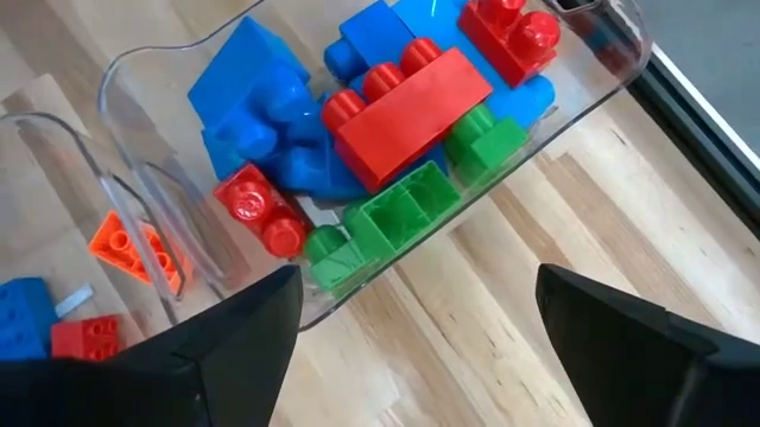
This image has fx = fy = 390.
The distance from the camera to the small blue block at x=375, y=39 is twenty-seven centimetres.
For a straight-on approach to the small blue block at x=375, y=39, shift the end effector two centimetres left and eight centimetres up.
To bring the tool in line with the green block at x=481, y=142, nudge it right.
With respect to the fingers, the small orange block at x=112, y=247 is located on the left.
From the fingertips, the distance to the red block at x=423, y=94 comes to fifteen centimetres.
